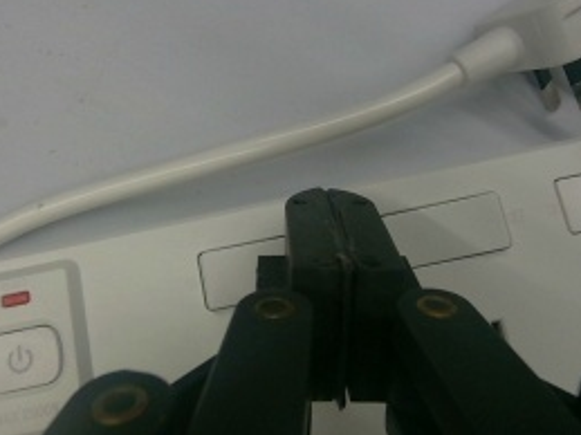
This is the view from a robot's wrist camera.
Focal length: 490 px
Depth to the power button, please. [inches]
Answer "None" if you can't see it.

4.4

hey which is further back, the spot at (288, 245) or the spot at (346, 117)

spot at (346, 117)

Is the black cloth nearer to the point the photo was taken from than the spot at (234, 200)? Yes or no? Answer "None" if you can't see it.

None

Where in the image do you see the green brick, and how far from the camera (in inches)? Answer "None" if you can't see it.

None

